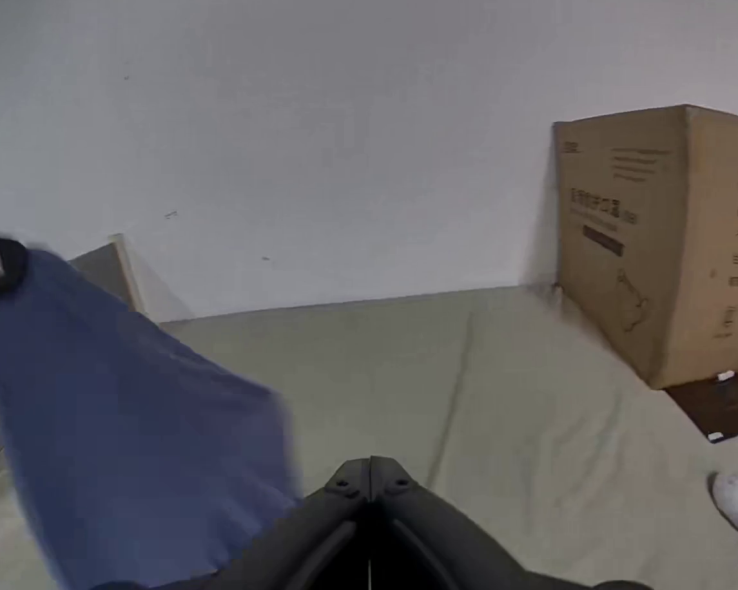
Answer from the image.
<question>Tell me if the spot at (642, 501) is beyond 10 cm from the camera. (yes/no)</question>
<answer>yes</answer>
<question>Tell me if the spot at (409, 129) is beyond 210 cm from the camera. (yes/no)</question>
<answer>no</answer>
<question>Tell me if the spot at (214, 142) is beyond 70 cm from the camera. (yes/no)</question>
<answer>yes</answer>
